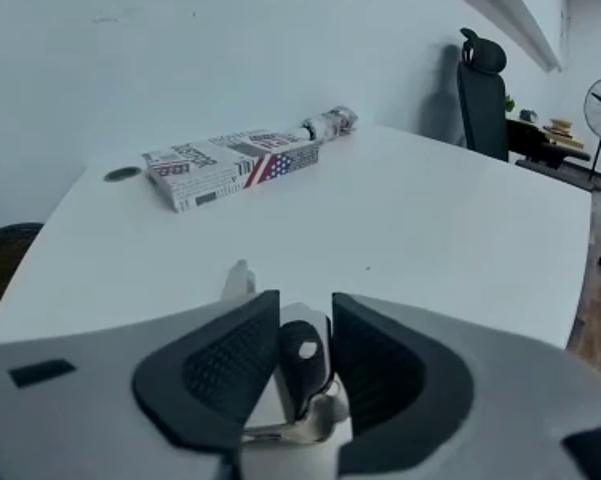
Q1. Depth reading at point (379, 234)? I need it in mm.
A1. 242 millimeters.

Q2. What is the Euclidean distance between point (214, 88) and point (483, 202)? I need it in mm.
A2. 544 millimeters.

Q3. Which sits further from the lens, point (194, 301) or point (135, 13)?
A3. Point (135, 13).

